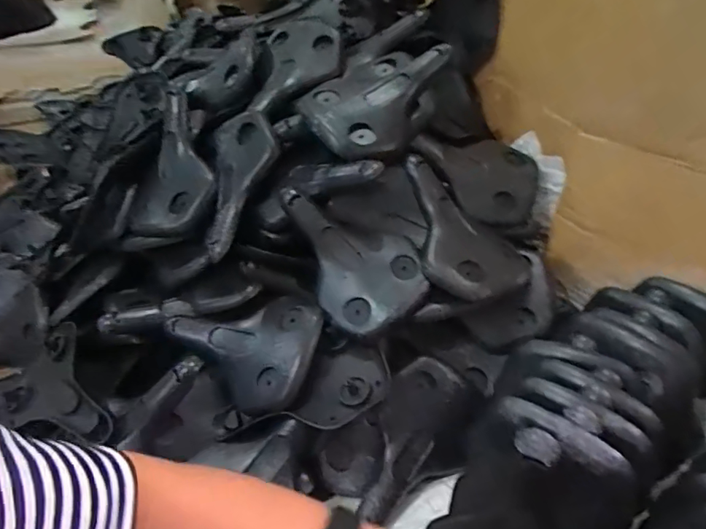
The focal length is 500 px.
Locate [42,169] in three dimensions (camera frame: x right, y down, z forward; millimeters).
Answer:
(-848, -260, 1355)

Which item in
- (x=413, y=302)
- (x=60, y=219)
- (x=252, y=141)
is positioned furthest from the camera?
(x=60, y=219)

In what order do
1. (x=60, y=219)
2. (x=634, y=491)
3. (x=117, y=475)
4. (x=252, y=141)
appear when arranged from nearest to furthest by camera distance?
(x=117, y=475) → (x=634, y=491) → (x=252, y=141) → (x=60, y=219)

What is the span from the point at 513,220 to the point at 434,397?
0.309m

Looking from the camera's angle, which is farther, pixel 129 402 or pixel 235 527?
pixel 129 402

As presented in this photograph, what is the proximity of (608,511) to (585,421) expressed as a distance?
0.353 ft

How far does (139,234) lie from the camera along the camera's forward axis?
81.9 cm

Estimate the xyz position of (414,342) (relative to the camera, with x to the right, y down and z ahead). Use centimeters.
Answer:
(9.6, 12.2, 76.9)

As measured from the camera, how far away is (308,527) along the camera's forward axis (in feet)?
1.127

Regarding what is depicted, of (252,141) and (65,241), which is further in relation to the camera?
(65,241)

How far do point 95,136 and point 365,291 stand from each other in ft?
2.899

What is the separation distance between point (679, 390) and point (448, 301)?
0.294 meters

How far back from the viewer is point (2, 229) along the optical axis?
113.5cm

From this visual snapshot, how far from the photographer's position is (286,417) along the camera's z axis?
658 mm

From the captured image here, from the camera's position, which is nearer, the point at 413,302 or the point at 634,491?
the point at 634,491

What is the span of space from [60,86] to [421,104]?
75.21 inches

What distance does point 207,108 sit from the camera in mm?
901

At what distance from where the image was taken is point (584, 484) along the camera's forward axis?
52.4 cm

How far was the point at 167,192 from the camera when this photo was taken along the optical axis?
80.6 centimetres

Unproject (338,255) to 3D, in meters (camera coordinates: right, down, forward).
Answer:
(-0.020, -0.013, 0.708)

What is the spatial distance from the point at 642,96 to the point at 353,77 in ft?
1.405

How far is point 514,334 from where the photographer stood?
73.8 centimetres

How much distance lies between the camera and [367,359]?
0.685 m
